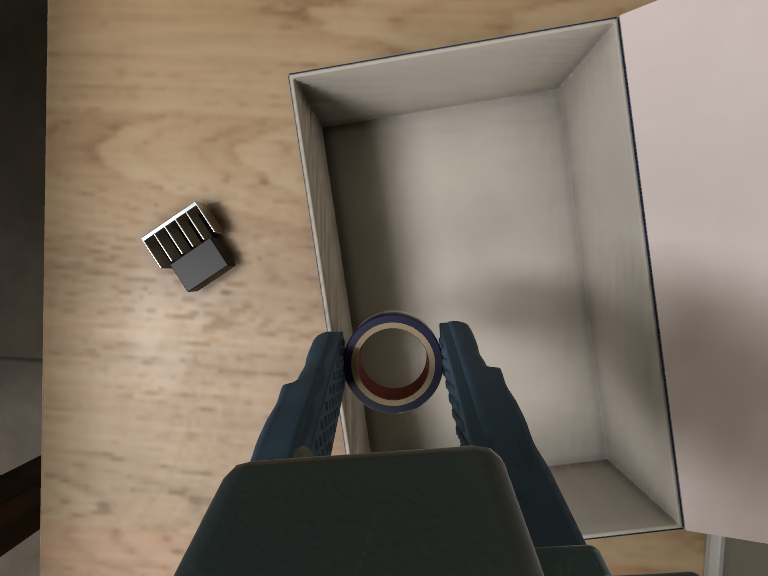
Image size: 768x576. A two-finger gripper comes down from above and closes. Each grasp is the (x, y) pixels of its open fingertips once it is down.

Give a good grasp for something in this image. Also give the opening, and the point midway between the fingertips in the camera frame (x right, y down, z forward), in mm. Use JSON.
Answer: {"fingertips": [[155, 278], [238, 221]], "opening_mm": 63, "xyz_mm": [-115, -23, 265]}

